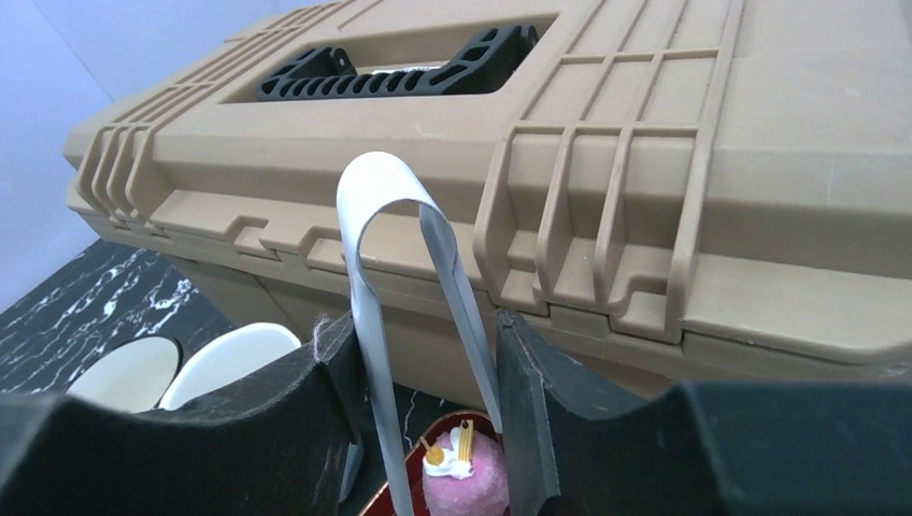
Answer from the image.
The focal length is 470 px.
Judging by eye, the tan toolbox at (669,185) is 120 millimeters from the camera.
The side of the gripper that the tan toolbox at (669,185) is on is the right.
